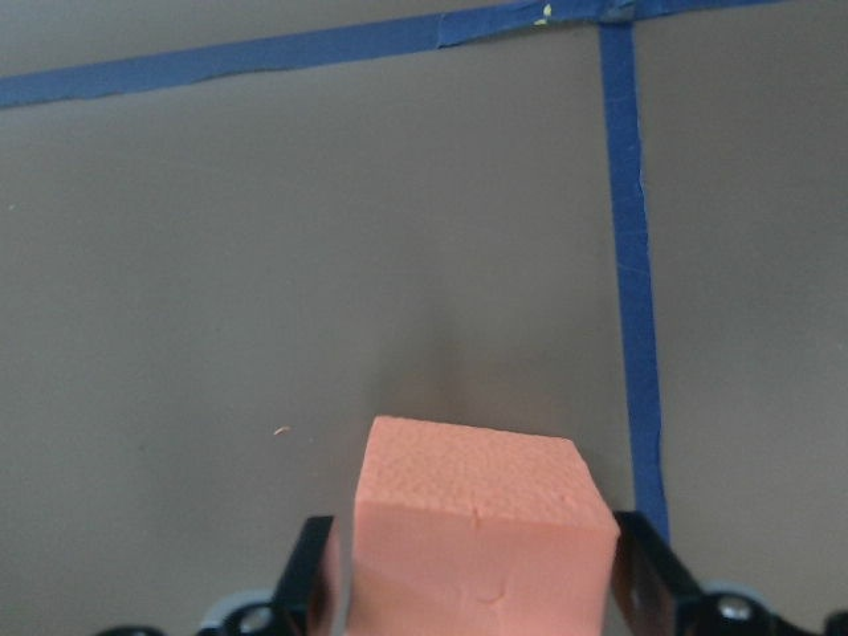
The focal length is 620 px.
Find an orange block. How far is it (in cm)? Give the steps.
Position in the image: (486, 529)
Endpoints: (354, 525), (615, 542)
Size in the image = √((615 - 354)² + (542 - 525)²) = 262 px
True size ≈ 5.6 cm
Distance from the camera = focal length × true size / size in the image = 620 × 5.6 / 262 = 13.3 cm
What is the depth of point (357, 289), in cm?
18.5
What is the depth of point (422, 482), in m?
0.141
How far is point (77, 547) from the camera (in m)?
0.197
